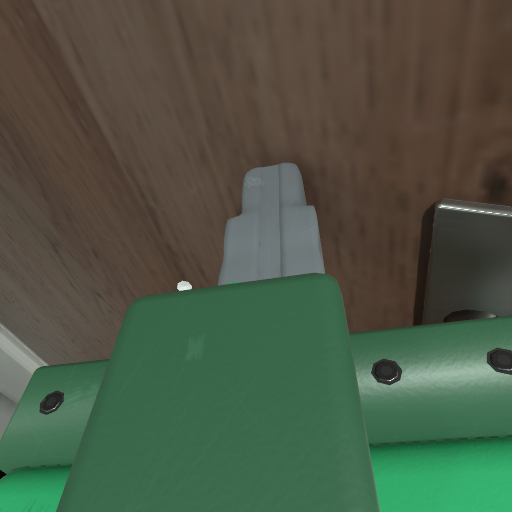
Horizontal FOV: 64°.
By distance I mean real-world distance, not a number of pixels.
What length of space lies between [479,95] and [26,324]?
0.68 metres

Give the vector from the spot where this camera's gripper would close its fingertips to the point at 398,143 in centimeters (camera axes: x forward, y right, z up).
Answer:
(-3.2, 3.5, 1.2)

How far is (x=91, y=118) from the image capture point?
18.6 centimetres

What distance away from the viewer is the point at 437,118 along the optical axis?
113mm

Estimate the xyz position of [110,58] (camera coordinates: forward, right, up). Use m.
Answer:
(0.154, -0.055, 0.075)

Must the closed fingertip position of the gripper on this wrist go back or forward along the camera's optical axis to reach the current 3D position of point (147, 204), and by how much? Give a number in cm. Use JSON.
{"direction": "forward", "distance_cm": 6.0}

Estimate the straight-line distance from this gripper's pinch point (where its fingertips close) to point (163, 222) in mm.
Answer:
88

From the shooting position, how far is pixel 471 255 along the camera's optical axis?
0.444 ft

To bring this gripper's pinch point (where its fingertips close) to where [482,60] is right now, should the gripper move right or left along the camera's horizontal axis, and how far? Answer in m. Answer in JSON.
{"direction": "right", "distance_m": 0.047}

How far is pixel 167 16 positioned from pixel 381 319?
0.496 ft

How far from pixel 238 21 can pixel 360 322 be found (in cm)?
14.3

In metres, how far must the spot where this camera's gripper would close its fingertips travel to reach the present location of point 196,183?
0.05

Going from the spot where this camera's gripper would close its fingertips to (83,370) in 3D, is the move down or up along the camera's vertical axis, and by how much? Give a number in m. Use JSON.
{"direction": "down", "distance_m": 0.045}

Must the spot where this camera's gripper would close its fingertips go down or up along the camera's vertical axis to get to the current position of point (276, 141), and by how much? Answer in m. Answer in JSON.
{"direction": "up", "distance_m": 0.018}

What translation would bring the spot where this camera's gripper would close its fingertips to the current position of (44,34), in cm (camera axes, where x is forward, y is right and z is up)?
(0.5, -9.2, 6.5)

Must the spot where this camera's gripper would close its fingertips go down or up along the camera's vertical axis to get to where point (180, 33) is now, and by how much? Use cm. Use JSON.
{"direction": "up", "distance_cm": 4.9}

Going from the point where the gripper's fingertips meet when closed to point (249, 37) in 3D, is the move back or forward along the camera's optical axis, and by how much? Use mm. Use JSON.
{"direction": "back", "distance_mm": 34}

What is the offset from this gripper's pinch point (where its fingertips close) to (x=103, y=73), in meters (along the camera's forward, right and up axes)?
(0.005, -0.069, 0.050)

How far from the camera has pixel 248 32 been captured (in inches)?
4.77

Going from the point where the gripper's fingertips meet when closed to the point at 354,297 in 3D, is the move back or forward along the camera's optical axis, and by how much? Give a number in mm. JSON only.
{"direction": "forward", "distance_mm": 34}
